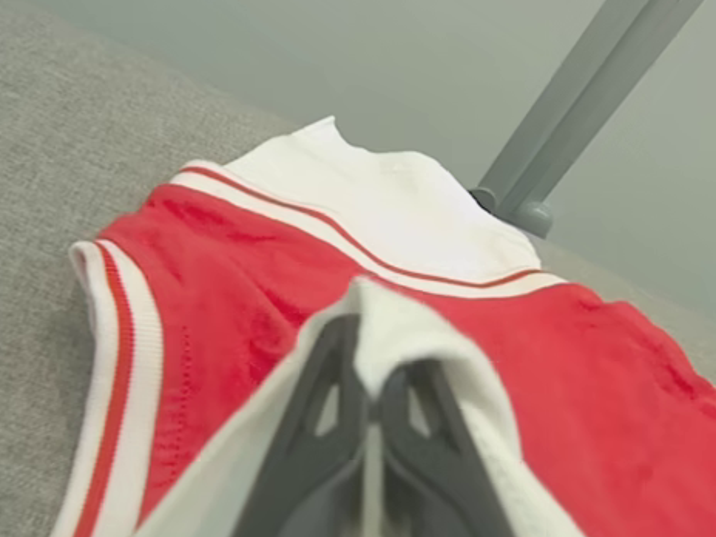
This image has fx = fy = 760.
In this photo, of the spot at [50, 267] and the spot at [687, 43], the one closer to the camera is the spot at [50, 267].
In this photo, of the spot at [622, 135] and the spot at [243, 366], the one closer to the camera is the spot at [243, 366].
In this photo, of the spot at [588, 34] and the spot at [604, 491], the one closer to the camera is the spot at [604, 491].
